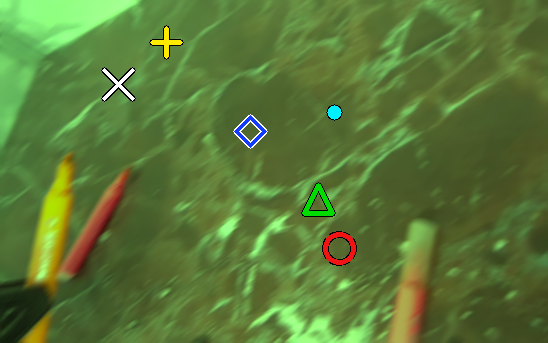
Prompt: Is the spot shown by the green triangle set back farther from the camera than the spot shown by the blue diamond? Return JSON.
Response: {"result": false}

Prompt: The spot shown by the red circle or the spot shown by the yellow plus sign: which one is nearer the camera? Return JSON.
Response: {"result": "spot shown by the red circle"}

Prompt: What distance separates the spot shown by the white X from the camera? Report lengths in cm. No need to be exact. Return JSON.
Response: {"result_cm": 54}

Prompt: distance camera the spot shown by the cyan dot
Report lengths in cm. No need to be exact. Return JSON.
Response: {"result_cm": 30}

